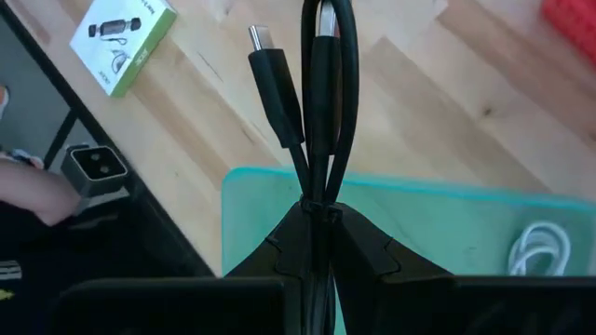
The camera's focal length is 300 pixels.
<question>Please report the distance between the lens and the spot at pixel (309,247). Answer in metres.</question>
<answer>0.074</answer>
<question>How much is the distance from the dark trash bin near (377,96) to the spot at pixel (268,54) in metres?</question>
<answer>Not found.</answer>
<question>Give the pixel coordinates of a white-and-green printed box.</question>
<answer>(121,33)</answer>
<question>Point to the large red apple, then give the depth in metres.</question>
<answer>Not in the image.</answer>
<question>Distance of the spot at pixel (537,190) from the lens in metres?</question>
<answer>0.206</answer>
